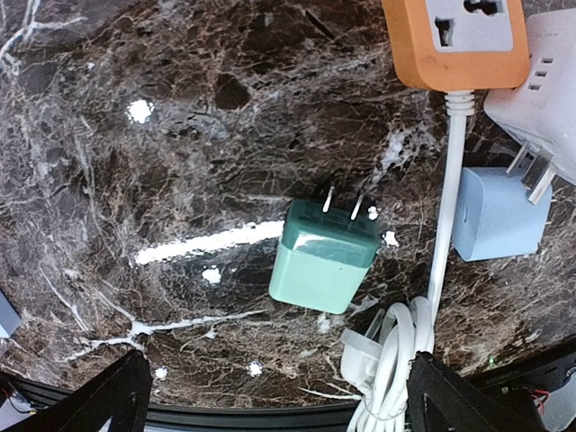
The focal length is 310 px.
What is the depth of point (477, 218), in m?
0.115
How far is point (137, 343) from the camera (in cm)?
21.5
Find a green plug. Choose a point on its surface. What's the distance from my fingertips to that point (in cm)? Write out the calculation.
Where the fingertips would meet: at (280, 373), depth ≈ 9.4 cm
Green plug: at (327, 247), depth ≈ 12.7 cm
Forward = object depth - fingertip depth = 12.7 - 9.4 = 3.3 cm
Right of the fingertips ≈ 1.9 cm
Down from the fingertips ≈ -3.9 cm
Straight-line distance = √(forward² + right² + down²) = √(3.3² + 1.9² + (-3.9)²) = 5.5 cm
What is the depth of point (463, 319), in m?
0.172
